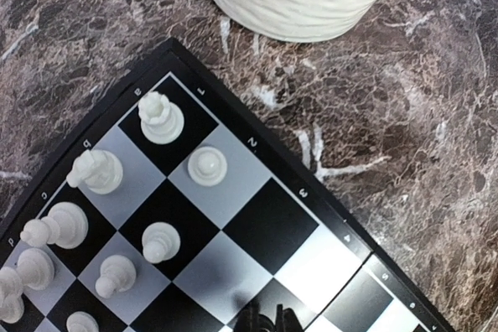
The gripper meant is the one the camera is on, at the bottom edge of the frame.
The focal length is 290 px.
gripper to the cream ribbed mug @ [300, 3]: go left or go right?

Looks like right.

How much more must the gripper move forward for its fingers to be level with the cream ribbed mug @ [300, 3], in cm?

The cream ribbed mug @ [300, 3]: 6.6 centimeters.

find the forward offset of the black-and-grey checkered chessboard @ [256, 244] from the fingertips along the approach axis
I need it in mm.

About 35 millimeters.

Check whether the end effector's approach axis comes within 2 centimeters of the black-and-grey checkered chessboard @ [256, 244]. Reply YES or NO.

YES

